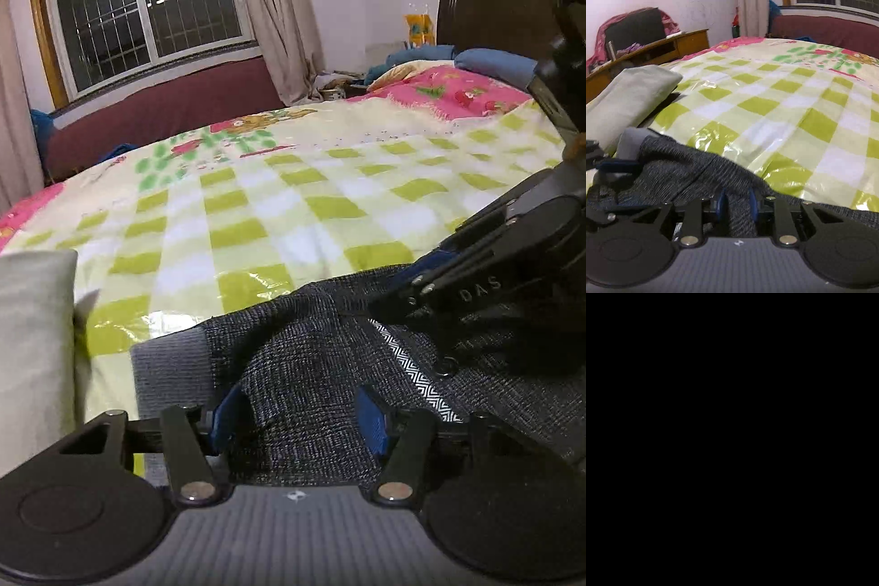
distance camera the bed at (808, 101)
0.272 meters
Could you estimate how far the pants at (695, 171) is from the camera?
0.145 meters
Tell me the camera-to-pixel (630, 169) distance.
0.168 meters
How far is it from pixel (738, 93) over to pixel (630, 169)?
0.244 meters
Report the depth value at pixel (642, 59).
1.129 meters
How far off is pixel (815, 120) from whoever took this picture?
0.228 meters
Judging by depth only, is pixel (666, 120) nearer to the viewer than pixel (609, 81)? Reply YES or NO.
YES
